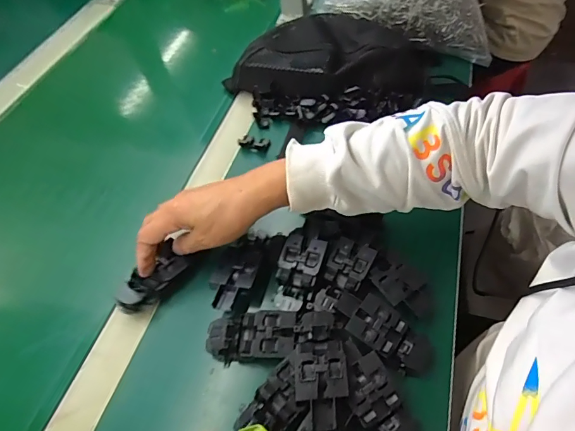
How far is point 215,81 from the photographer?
105.4 cm

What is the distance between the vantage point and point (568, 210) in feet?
0.887

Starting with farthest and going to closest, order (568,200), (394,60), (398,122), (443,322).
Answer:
1. (394,60)
2. (443,322)
3. (398,122)
4. (568,200)

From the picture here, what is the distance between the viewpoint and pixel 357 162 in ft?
1.163

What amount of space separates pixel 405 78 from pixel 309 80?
5.43 inches

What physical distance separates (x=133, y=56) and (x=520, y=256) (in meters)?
0.937

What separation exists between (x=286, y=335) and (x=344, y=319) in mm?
57

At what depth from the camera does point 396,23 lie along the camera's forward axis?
599 mm

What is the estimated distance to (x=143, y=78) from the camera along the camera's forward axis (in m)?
0.954

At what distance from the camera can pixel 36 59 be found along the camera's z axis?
717 mm

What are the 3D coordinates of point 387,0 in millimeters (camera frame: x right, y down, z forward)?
(153, -325, 579)

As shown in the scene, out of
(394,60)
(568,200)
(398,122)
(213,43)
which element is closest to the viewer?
(568,200)

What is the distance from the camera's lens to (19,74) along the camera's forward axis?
27.37 inches

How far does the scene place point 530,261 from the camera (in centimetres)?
76.8

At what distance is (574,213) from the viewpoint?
0.878 feet

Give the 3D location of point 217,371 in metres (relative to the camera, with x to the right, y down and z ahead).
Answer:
(-0.061, 0.147, 0.404)

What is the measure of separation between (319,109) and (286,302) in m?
0.284

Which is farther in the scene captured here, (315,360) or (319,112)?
(319,112)

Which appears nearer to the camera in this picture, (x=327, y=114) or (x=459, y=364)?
(x=459, y=364)

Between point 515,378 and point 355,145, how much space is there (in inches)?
8.86

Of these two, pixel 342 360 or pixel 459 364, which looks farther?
pixel 459 364

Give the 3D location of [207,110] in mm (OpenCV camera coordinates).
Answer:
(-189, -266, 1052)

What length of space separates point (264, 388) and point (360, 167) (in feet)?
0.690
